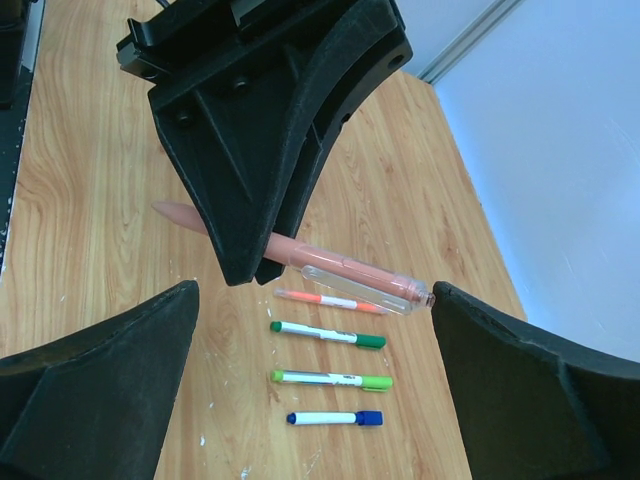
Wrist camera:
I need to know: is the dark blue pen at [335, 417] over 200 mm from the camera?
yes

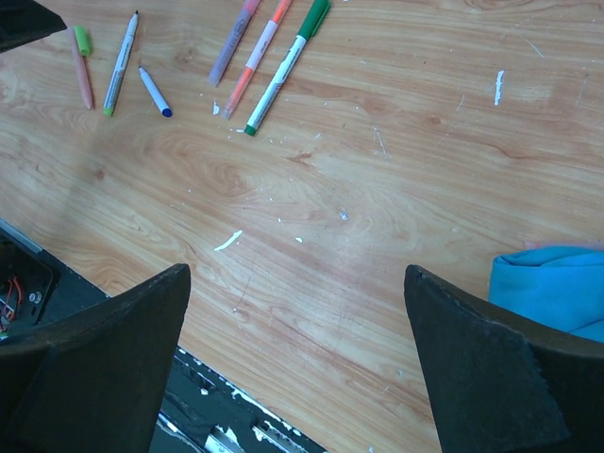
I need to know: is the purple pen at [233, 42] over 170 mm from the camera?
yes

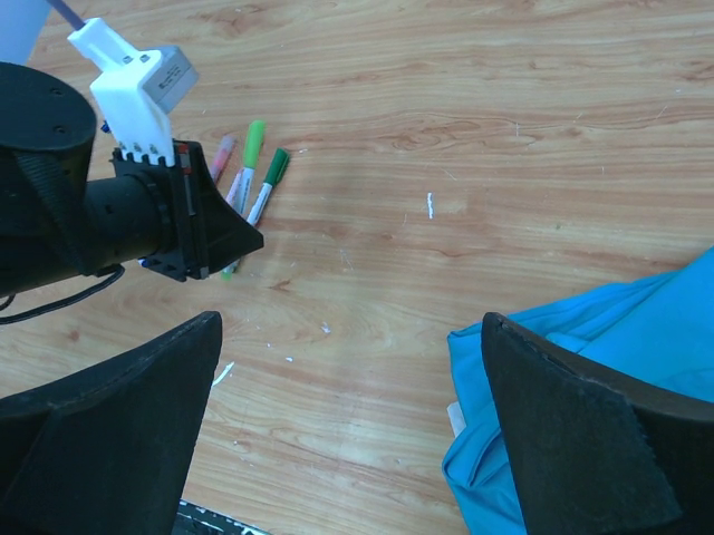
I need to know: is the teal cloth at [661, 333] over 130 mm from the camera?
yes

